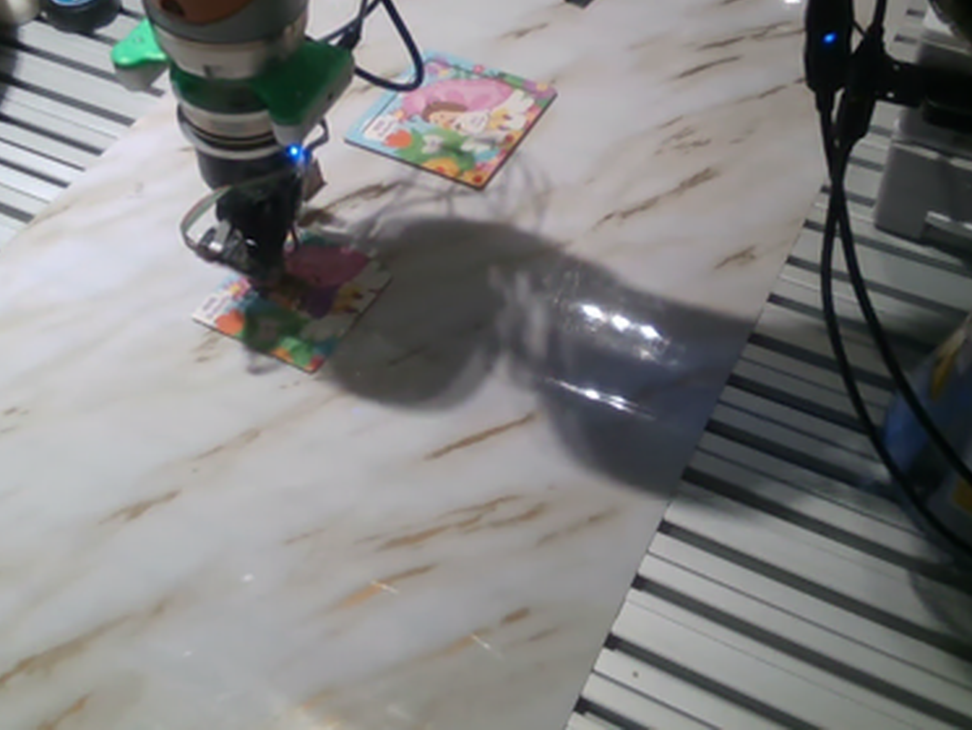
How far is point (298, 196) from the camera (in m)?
0.944
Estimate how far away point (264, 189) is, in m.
0.847
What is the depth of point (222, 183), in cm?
84.2
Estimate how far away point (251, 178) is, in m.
0.835
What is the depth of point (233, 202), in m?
0.853
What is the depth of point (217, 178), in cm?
84.0
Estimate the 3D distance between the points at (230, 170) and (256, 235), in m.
0.091
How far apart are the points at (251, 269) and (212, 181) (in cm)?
9.0
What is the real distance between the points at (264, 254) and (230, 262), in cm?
5.2
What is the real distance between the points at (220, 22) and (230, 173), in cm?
14.7
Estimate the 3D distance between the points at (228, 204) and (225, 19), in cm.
18.2
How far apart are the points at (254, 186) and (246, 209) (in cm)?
3.4
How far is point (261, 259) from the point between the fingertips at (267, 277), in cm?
5.2
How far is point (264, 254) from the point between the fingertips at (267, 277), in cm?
5.4
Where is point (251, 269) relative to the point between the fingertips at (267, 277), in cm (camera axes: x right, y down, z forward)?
0.2, -0.7, -6.3
